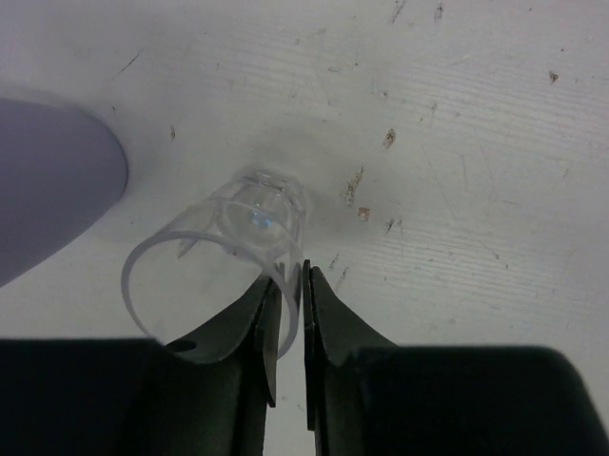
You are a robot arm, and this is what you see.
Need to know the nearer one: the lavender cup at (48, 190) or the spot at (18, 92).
lavender cup at (48, 190)
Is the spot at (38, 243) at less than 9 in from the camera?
Yes.
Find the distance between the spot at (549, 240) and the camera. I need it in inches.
6.9
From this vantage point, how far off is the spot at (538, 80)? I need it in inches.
6.0
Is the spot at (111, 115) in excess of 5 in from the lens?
Yes.
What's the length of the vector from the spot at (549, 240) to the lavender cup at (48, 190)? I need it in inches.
8.5
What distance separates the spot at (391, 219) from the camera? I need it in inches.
7.2
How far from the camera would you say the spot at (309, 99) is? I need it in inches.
6.7
